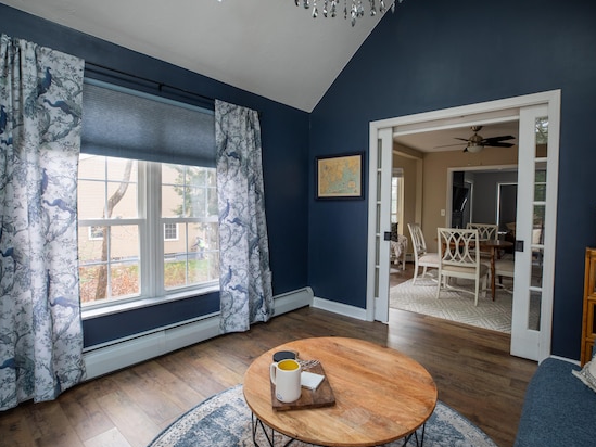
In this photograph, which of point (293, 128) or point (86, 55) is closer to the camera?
point (86, 55)

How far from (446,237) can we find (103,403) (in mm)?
4004

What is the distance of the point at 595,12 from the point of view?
2155mm

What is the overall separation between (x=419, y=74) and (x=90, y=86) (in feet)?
9.11

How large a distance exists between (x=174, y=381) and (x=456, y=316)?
2.97m

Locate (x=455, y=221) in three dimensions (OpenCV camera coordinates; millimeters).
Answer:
(3885, -40, 7535)

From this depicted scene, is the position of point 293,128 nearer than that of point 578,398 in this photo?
No

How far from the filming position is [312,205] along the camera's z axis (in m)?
4.00

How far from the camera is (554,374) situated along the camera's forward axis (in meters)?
1.45

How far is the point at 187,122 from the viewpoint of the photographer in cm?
281

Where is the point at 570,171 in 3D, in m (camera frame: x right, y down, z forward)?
(2.06, -0.39, 2.27)

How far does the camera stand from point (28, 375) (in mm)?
2050

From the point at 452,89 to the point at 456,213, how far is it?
17.9 ft

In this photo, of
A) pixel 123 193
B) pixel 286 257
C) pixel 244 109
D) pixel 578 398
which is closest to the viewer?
pixel 578 398

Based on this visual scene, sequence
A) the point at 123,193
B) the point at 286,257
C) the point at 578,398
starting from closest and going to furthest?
the point at 578,398 < the point at 123,193 < the point at 286,257

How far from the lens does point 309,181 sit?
400cm

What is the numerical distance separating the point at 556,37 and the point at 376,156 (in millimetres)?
1679

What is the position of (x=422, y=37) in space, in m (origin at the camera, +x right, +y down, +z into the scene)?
(1.20, -1.79, 2.96)

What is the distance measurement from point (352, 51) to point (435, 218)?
4.70 meters

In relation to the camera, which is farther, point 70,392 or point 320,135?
point 320,135

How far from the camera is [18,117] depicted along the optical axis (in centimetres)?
200

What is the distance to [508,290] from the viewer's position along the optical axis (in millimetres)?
4441

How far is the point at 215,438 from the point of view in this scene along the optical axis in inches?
66.6
